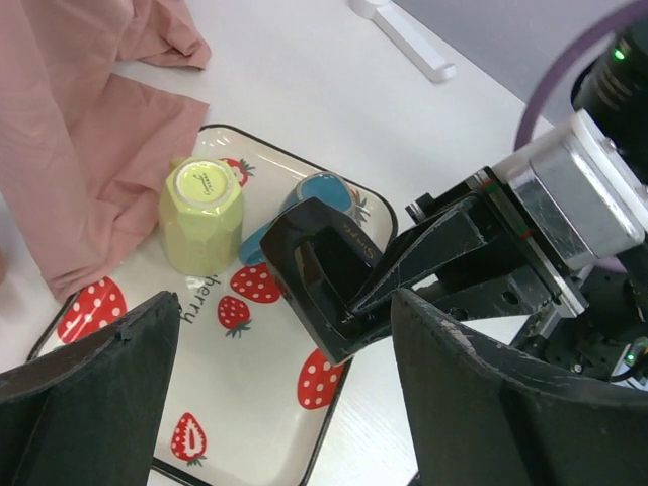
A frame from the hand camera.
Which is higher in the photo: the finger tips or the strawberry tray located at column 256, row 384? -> the finger tips
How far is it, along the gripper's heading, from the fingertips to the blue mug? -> approximately 21.0 centimetres
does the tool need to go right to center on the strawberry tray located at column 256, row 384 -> no
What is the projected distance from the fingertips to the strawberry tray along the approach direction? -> approximately 8.0 centimetres
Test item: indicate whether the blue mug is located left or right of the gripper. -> right
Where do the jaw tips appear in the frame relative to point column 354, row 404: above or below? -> above
